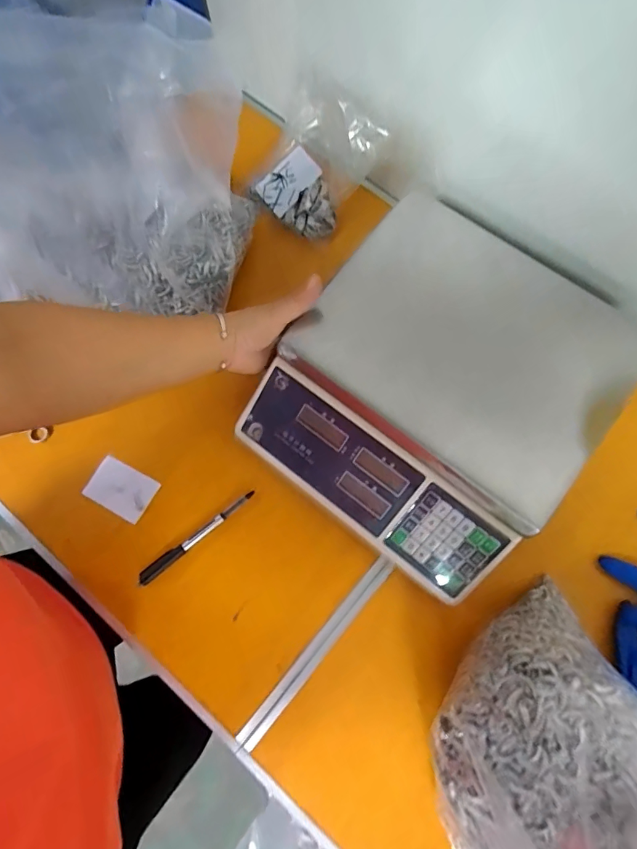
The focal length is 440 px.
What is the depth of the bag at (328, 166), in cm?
54.0
